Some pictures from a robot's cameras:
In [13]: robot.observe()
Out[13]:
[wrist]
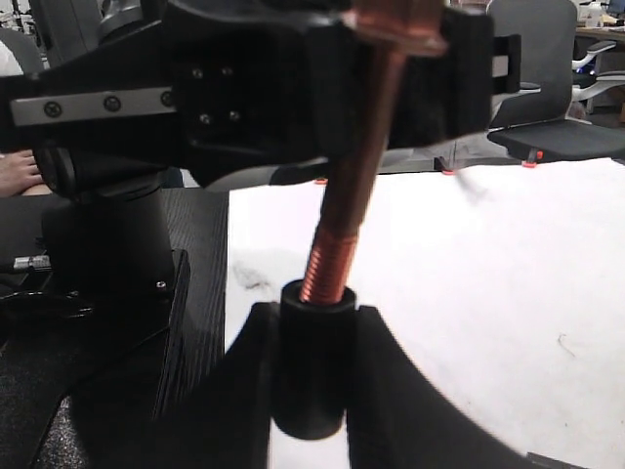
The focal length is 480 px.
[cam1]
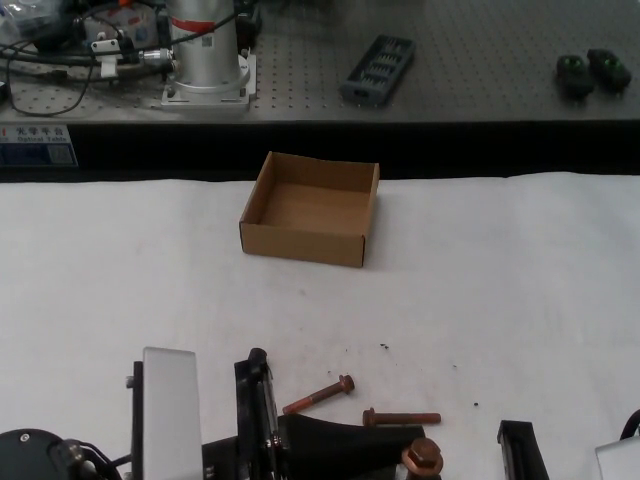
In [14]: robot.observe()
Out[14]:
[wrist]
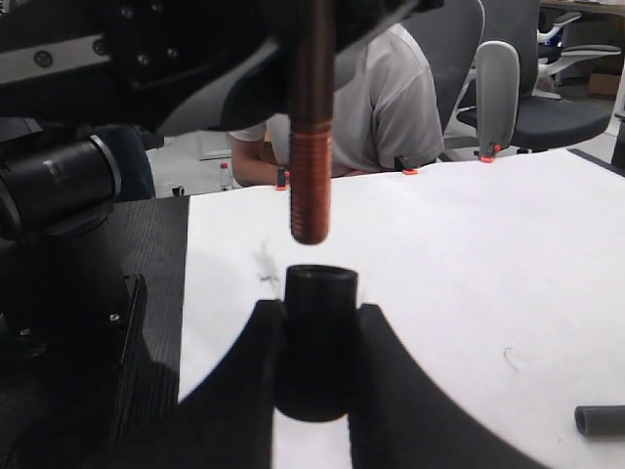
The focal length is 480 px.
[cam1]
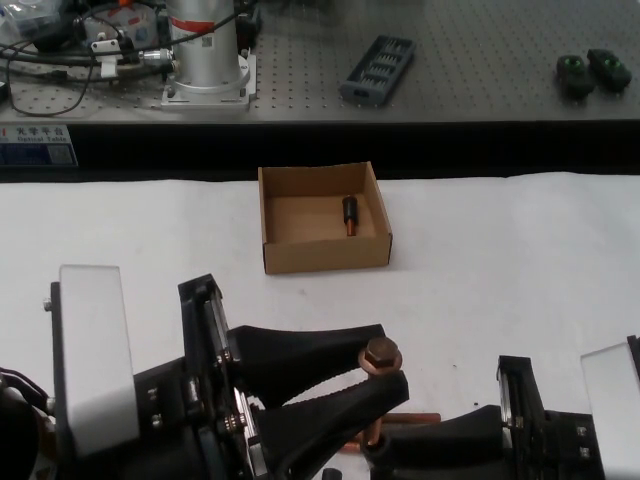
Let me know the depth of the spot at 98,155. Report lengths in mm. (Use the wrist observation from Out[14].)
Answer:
Approx. 376mm.
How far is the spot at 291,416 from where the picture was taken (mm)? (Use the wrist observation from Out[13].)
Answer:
Approx. 111mm.
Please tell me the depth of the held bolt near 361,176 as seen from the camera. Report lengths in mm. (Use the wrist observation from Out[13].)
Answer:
Approx. 89mm.
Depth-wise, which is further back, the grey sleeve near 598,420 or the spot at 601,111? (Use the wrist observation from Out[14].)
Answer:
The spot at 601,111.
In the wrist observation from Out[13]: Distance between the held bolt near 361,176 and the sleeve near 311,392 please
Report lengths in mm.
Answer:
Approx. 52mm.
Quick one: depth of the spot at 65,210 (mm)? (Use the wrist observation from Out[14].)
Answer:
Approx. 361mm.
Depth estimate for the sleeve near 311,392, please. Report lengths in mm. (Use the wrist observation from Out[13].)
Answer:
Approx. 108mm.
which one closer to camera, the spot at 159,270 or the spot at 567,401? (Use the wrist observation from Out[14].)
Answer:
The spot at 567,401.
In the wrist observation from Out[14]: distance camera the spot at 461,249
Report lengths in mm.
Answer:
Approx. 521mm.
